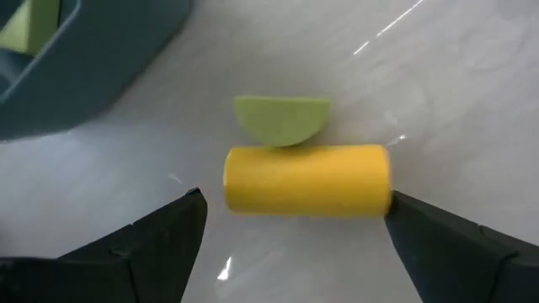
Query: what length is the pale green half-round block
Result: 3.5 cm
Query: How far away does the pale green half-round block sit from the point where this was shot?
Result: 10.9 cm
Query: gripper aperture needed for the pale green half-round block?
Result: 1.9 cm
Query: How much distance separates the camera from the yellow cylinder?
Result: 10.6 cm
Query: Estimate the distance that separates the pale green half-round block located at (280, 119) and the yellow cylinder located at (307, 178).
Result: 2.6 cm
